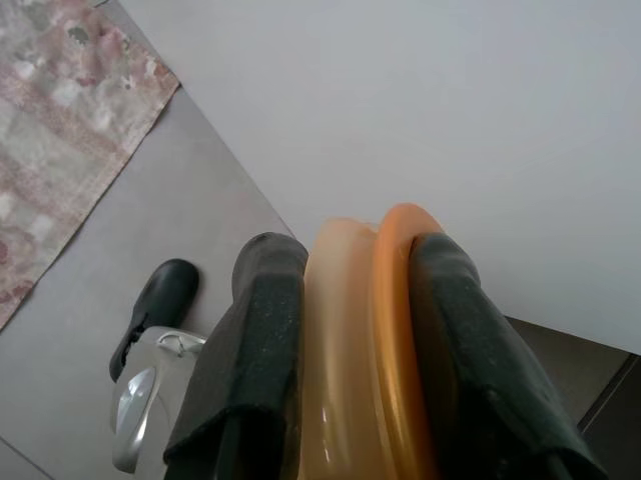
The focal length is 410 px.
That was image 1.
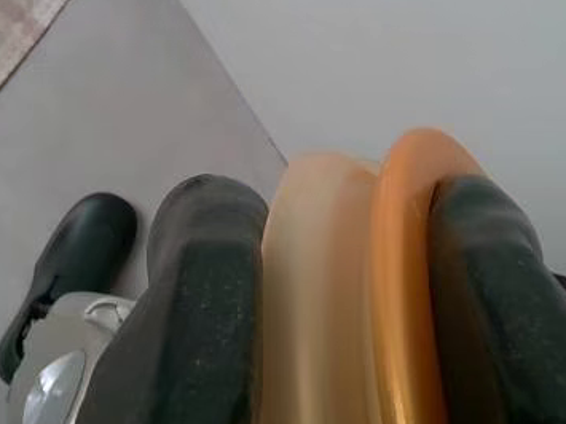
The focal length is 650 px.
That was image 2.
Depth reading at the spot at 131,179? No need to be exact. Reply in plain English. The spot at 131,179 has a depth from the camera of 64 centimeters.
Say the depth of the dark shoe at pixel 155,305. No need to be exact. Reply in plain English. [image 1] The distance between the lens and the dark shoe at pixel 155,305 is 58 centimeters.
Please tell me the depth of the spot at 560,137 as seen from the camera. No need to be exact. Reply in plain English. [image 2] The camera is separated from the spot at 560,137 by 29 centimeters.
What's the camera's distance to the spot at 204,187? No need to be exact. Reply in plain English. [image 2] Along the camera's viewing axis, the spot at 204,187 is 10 centimeters out.
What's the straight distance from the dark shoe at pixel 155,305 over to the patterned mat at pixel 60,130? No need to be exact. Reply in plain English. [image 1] In the real scene, the dark shoe at pixel 155,305 and the patterned mat at pixel 60,130 are separated by 27 centimeters, point to point.
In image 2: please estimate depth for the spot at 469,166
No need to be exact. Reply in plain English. The spot at 469,166 lies at roughly 11 centimeters from the camera.
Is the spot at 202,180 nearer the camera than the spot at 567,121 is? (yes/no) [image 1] no
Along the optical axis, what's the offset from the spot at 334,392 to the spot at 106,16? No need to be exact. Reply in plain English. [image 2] The additional distance from the camera to the spot at 106,16, beyond the spot at 334,392, is 54 centimeters.
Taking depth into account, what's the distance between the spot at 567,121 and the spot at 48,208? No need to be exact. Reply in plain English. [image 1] The distance separating the spot at 567,121 and the spot at 48,208 is roughly 62 centimeters.
